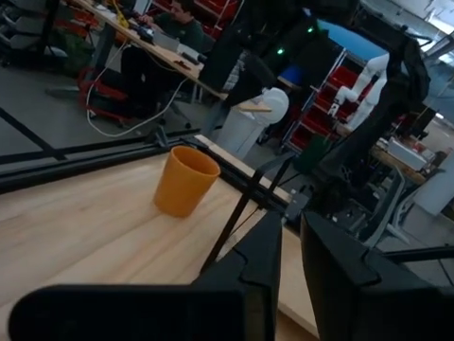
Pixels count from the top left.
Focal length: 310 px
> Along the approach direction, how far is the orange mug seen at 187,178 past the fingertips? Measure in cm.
approximately 35.6 cm
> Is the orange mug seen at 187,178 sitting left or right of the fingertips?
left
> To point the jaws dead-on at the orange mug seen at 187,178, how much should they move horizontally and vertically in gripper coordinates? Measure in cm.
left: 13.2 cm / down: 11.8 cm
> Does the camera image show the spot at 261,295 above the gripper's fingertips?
no
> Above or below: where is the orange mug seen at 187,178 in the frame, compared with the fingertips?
above
